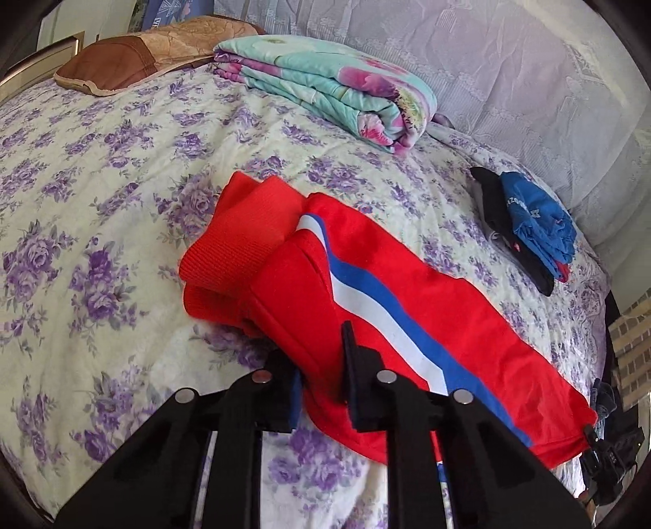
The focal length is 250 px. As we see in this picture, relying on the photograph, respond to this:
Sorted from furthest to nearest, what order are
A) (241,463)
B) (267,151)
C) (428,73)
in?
(428,73) → (267,151) → (241,463)

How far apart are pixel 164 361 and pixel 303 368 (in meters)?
0.075

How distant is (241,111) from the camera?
0.266 m

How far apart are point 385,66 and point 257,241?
58.2 cm

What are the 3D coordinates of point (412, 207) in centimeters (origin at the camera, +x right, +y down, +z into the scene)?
(11.4, -7.6, 29.7)

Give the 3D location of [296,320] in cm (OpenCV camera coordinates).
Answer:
(-1.0, 2.1, 9.6)

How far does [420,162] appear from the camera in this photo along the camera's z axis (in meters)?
0.417

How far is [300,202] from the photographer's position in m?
0.162

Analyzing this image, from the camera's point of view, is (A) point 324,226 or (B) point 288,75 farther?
(B) point 288,75

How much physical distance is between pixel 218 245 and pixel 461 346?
8.41 inches

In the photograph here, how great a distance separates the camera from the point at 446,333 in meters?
0.197

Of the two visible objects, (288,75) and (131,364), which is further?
(288,75)

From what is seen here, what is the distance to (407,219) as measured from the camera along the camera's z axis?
0.897 feet

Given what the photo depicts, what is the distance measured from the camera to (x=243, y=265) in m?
0.109

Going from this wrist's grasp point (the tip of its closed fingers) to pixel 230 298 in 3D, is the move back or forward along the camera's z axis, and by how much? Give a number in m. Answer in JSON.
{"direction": "back", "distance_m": 0.019}

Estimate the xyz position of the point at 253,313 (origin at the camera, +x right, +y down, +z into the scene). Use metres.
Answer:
(-0.027, 0.018, 0.095)

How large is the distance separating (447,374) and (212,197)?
0.789 ft

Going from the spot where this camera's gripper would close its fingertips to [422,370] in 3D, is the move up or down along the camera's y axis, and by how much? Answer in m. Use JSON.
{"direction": "down", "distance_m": 0.041}

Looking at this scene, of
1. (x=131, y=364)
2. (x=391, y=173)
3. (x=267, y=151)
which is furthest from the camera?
(x=391, y=173)

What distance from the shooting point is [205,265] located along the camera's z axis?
105 millimetres

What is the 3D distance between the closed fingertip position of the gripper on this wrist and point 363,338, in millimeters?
29

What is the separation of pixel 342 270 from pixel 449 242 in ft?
0.684

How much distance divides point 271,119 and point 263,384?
31.9cm

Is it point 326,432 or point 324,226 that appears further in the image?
point 324,226

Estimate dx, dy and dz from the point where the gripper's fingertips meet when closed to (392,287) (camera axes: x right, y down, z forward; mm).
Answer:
(53, -20, 53)

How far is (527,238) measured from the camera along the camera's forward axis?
0.325 meters

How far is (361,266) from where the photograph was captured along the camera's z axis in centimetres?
17.2
